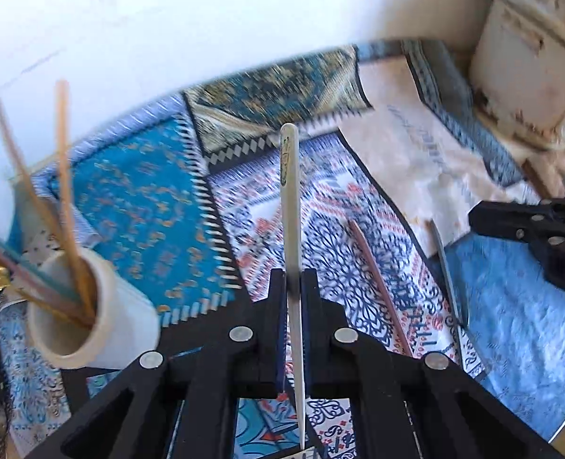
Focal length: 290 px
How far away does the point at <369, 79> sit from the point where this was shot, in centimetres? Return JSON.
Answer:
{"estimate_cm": 38.0}
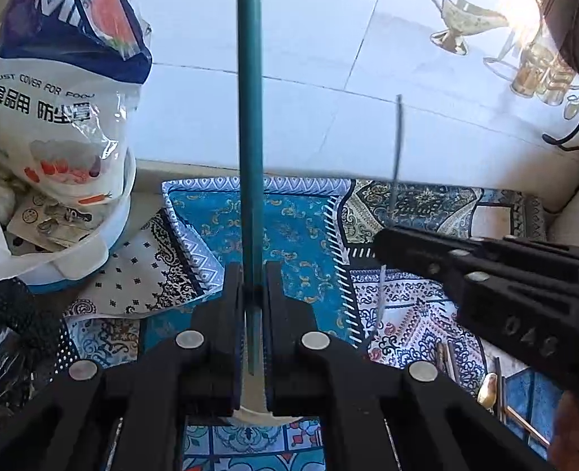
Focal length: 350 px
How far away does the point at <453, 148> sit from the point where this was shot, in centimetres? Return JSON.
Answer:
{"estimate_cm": 42.6}
